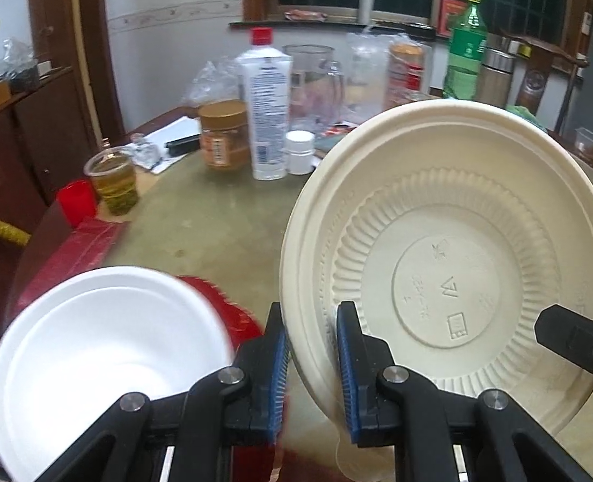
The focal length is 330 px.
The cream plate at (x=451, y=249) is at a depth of 146mm.
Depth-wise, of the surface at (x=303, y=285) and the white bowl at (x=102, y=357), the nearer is the surface at (x=303, y=285).
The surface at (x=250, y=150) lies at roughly 430mm from the camera.
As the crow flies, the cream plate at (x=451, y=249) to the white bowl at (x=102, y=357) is 209mm.
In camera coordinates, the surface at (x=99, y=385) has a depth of 159mm.
